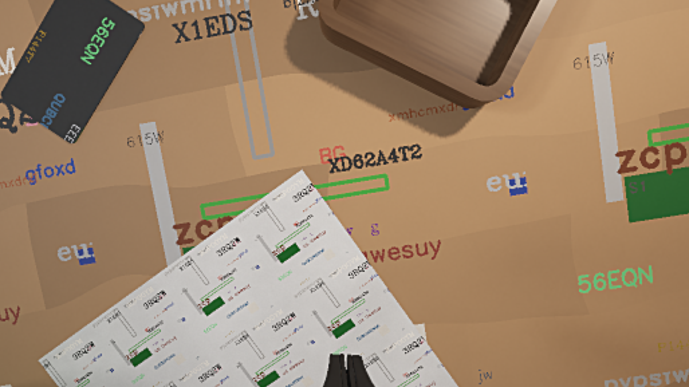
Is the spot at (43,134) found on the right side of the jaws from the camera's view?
no
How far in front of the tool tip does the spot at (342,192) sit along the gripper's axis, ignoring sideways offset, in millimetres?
It's 104 mm.
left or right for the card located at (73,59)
Left, I think.
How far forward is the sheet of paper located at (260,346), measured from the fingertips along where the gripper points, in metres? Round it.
0.11 m forward.
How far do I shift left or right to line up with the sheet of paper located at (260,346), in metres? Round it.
Looks like 0.05 m to the left.
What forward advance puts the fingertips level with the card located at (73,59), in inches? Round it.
Something like 4 in.
